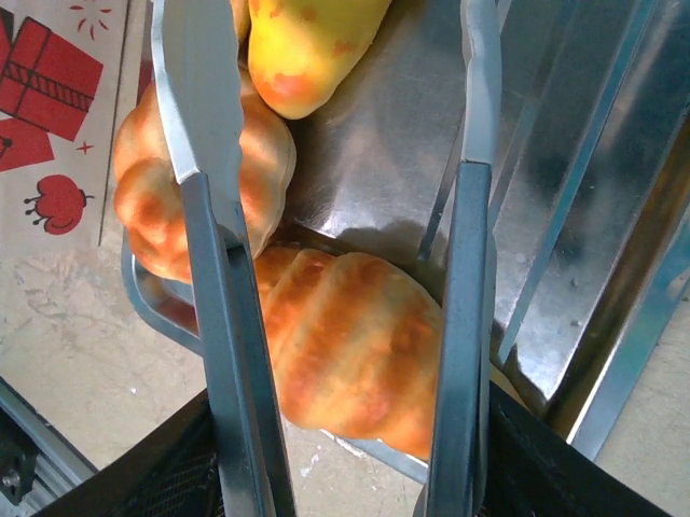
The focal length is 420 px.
For the fingers to point straight at the lobed orange bun at (140, 183), how much horizontal and vertical travel is needed, in centimetres? Left by 10.3 centimeters and up by 0.9 centimeters
Report the distance the lobed orange bun at (140, 183) lies ahead of the fingertips along the gripper's heading. Answer in centimetres. 12.7 centimeters
Along the approach vector, what's the offset from the TCP to the ribbed golden roll at (345, 345), in centimetres? 5.2 centimeters
What left-right shift would put the TCP in line with the ribbed golden roll at (345, 345), in centimetres? Left by 0.2 centimeters
